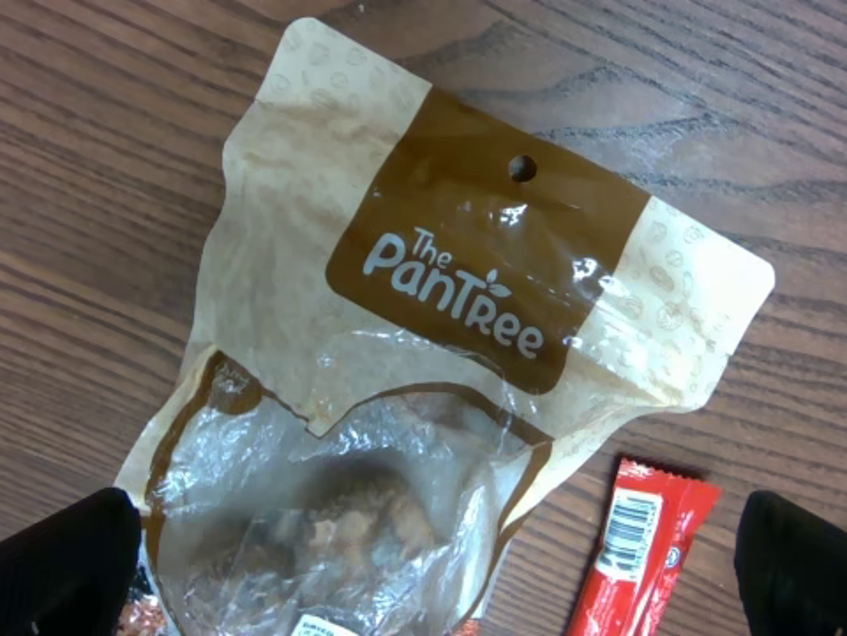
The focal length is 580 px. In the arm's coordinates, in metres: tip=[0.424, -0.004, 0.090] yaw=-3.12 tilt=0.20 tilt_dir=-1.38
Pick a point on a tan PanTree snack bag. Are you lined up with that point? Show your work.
Tan PanTree snack bag: at (466, 302)
Going straight down, the gripper lands at: (435, 379)
Offset right in the picture ≈ 0.007 m
Offset up in the picture ≈ 0.022 m
Picture right, in the arm's axes = (cos(yaw), sin(yaw)) = (cos(-3.12), sin(-3.12)) = (-1.000, -0.022)
Picture up, in the arm's axes = (-sin(yaw), cos(yaw)) = (0.022, -1.000)
Move = offset right × picture right + offset up × picture up = 0.007 × (-1.000, -0.022) + 0.022 × (0.022, -1.000) = (-0.007, -0.022) m
Target = tip + move = (0.424, -0.004) + (-0.007, -0.022) = (0.417, -0.026) m
Length of the move = √((-0.007)² + (-0.022)²) = 0.023 m
Lined up (within 0.02 m)? 0.023 ≥ 0.02, so no
